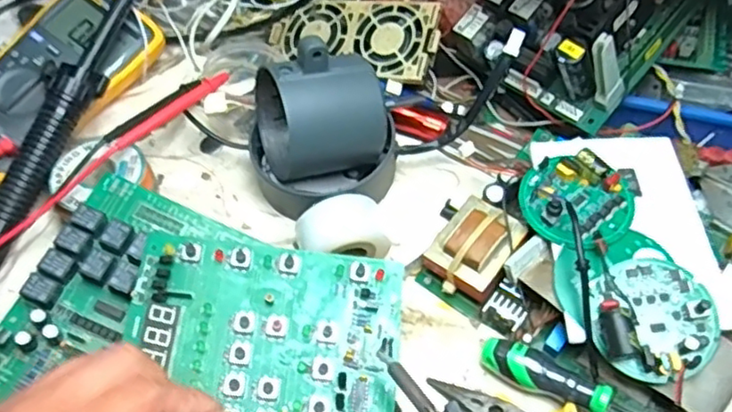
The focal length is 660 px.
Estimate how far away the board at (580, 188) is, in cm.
42.6
